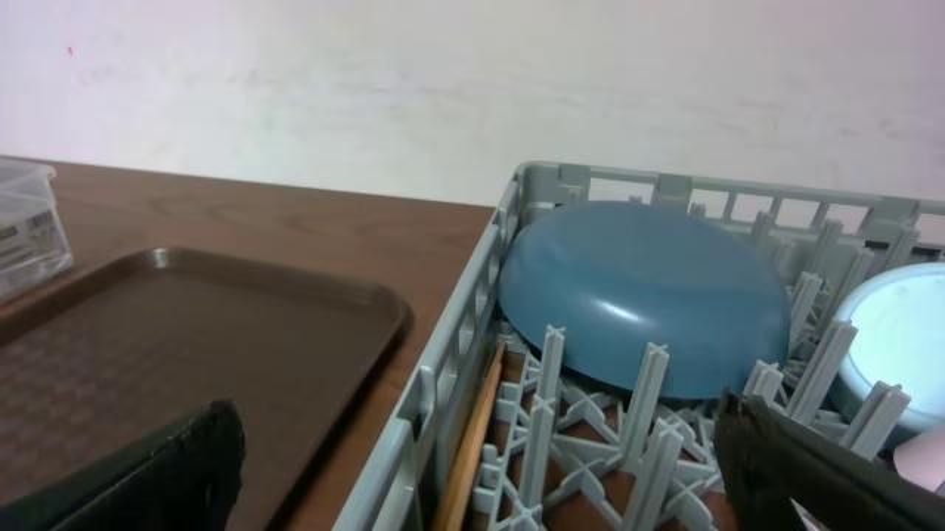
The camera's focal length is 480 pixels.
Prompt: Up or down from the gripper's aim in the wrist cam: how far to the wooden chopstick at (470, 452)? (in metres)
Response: Down: 0.139m.

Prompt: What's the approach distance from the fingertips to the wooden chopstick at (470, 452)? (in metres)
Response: About 0.131m.

